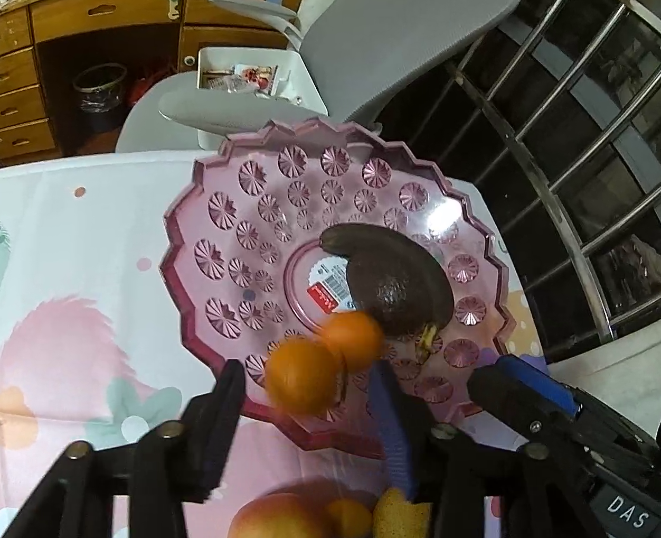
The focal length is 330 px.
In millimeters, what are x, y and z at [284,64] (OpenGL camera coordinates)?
(-101, 500, -677)

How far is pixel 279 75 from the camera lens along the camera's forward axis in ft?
2.251

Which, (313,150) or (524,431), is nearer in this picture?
(524,431)

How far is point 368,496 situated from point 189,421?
19.0 cm

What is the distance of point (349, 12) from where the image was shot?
52.1 cm

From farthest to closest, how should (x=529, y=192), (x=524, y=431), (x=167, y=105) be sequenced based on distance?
(x=529, y=192) → (x=167, y=105) → (x=524, y=431)

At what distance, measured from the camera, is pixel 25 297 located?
175mm

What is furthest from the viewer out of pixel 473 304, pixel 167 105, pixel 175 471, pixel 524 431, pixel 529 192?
pixel 529 192

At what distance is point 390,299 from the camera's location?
0.234 meters

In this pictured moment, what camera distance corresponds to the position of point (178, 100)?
295 mm

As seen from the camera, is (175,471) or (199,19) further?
(199,19)

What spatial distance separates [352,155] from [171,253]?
0.194 metres

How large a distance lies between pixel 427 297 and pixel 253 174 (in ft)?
0.559

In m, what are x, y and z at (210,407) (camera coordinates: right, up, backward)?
(-0.036, -0.041, -0.087)

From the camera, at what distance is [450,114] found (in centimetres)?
62.9

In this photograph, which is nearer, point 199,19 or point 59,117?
point 199,19

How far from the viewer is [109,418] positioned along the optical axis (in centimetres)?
16.7

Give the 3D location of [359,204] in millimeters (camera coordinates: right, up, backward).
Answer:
(28, 62, -307)

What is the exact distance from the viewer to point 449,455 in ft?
0.223

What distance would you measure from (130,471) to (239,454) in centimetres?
15.1

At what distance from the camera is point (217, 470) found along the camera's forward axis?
7.2 cm

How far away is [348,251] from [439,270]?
0.267 ft

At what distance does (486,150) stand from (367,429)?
0.575 meters
